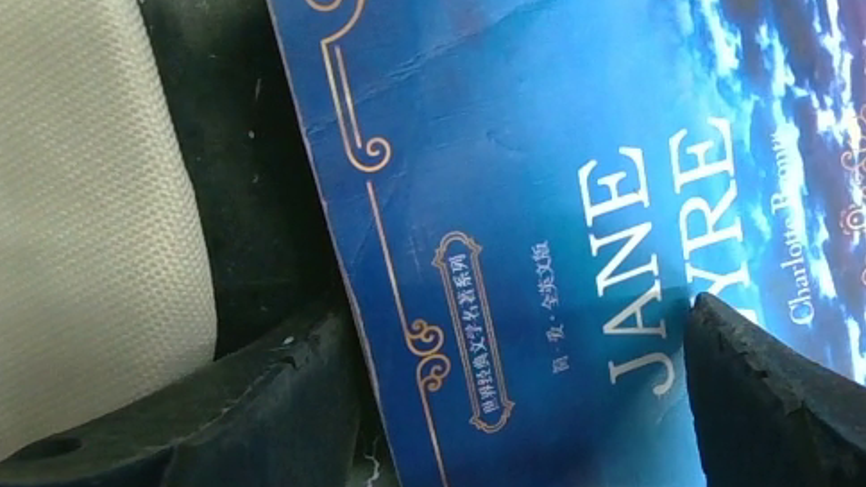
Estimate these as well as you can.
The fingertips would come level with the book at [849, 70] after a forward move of 0.034 m.
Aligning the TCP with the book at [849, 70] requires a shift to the right.
